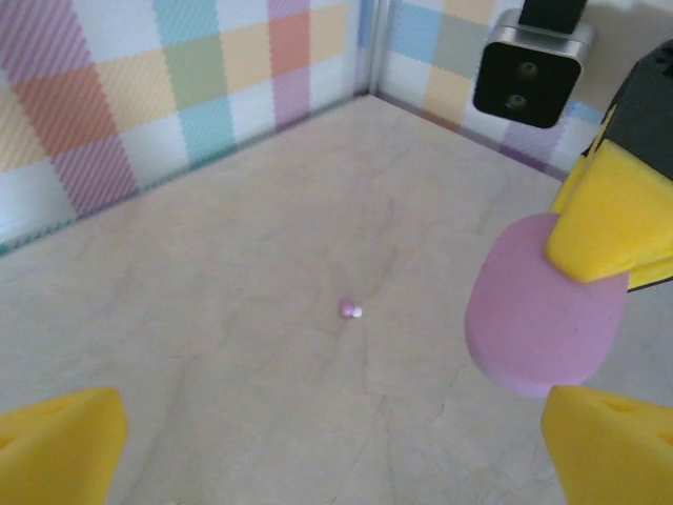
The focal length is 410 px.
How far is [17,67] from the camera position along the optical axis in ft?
1.398

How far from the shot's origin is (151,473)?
0.325 meters

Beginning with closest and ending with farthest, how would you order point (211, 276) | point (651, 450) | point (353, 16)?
point (651, 450) → point (211, 276) → point (353, 16)

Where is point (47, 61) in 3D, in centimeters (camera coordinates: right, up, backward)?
(-30.6, 20.8, -44.2)

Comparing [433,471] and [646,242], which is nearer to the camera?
[646,242]

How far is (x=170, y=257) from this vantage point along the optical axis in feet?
1.614

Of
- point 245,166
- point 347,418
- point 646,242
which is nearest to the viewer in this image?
point 646,242

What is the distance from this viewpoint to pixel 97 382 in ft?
1.235

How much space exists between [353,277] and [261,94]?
376 millimetres

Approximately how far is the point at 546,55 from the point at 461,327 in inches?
12.58

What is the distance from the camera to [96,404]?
83mm

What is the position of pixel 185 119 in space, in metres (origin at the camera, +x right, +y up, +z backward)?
(-0.211, 0.196, -0.598)

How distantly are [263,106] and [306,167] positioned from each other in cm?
14.9

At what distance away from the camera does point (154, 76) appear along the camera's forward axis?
533 millimetres

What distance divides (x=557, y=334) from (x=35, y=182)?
573 mm

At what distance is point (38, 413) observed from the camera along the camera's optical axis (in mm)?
75

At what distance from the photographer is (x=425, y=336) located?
0.430m

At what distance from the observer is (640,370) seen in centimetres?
41.3

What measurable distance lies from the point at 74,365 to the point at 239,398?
162 millimetres

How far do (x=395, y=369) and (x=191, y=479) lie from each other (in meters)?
0.201

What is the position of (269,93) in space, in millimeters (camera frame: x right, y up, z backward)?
(-102, 269, -689)

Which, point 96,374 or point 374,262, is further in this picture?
point 374,262

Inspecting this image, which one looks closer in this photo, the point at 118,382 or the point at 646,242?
the point at 646,242
